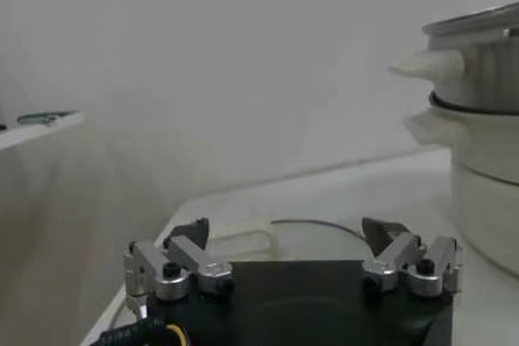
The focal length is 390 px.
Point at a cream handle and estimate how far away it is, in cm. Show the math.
Position in the image: (438, 66)
Endpoints: (390, 66), (464, 66)
Size in pixels = 464 - 390 = 74 px
Physical size ≈ 6.0 cm
Distance = focal length * physical size / size in pixels = 390 * 6.0 / 74 = 31.6 cm
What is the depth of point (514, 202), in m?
0.28
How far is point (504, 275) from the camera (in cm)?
32.0
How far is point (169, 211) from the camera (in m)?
0.77
